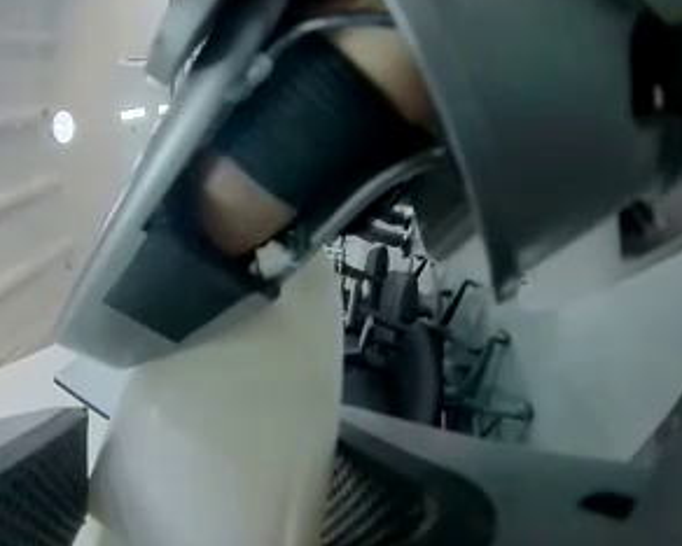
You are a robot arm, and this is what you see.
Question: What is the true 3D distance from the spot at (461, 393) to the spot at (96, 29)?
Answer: 6.88 m

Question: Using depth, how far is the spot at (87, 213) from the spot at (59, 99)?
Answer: 2.33 m

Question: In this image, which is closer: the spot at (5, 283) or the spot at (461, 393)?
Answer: the spot at (461, 393)

